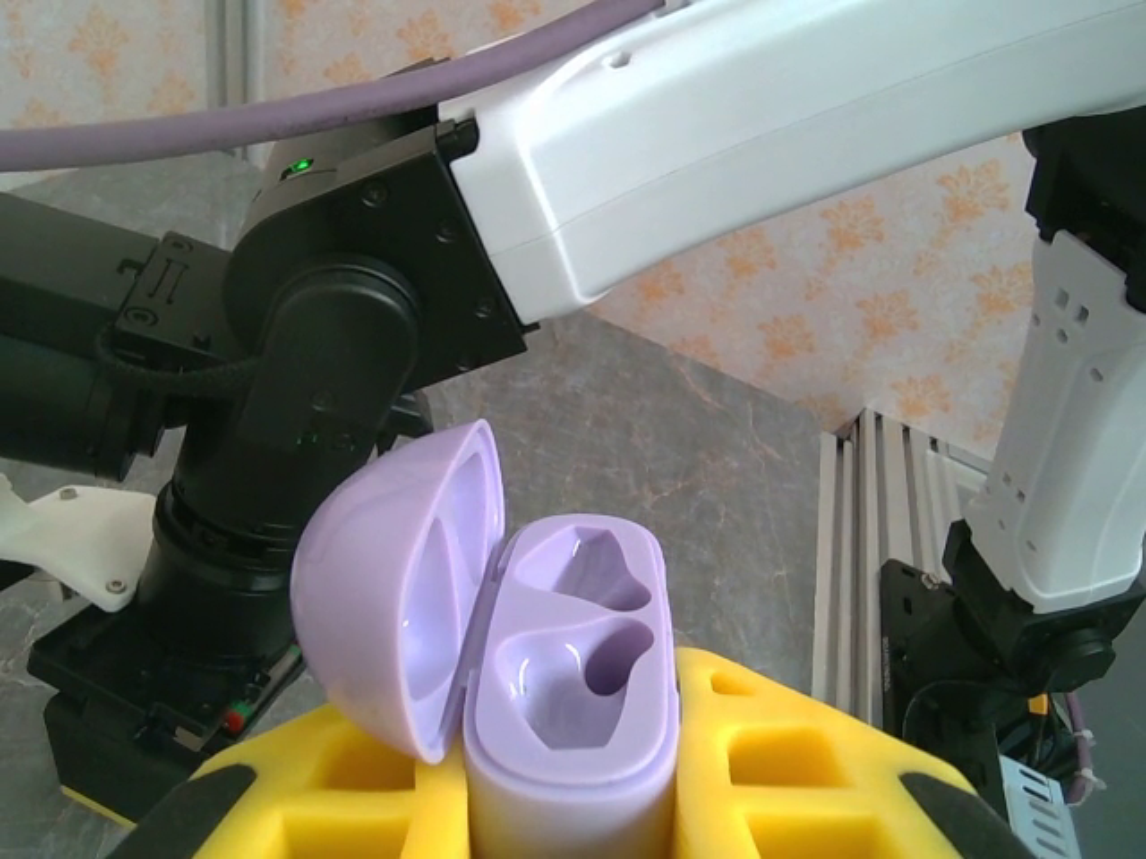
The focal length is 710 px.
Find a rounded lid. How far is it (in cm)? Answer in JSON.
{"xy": [391, 559], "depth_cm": 6.2}
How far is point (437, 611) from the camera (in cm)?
6.8
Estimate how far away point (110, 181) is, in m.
0.617
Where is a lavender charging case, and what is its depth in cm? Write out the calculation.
Location: (439, 627)
Edge pixels: (299, 638), (672, 638)
Size in pixels = 672 - 299 = 373 px
Real size ~ 3.7 cm
Depth = focal length * real size / size in pixels = 710 * 3.7 / 373 = 7.0 cm
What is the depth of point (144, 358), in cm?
18.0
